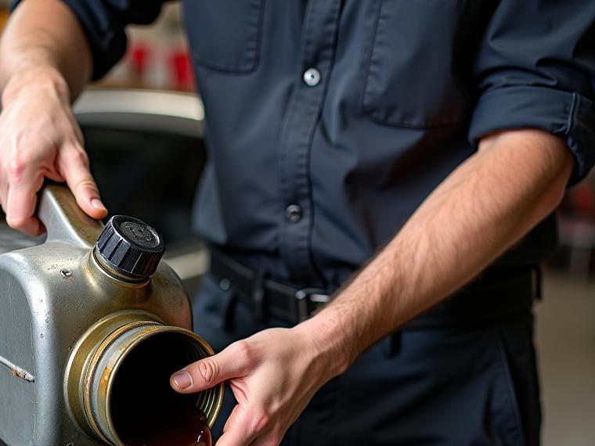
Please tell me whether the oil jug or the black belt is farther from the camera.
The black belt.
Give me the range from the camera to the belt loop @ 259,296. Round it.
Roughly 1.8m.
